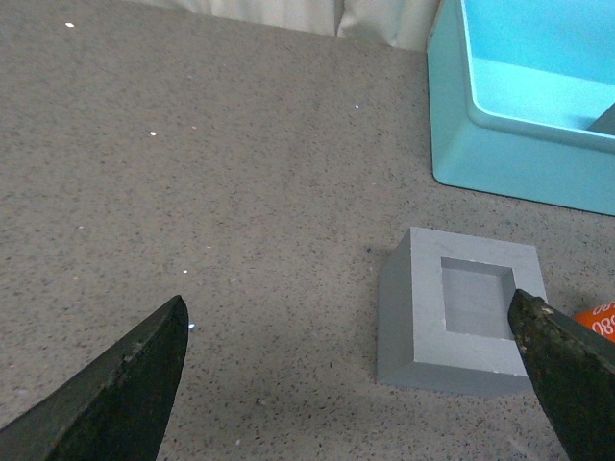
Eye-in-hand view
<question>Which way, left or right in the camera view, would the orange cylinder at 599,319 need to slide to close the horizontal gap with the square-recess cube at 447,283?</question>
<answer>left</answer>
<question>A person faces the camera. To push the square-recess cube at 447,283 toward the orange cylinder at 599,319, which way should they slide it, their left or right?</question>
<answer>left</answer>
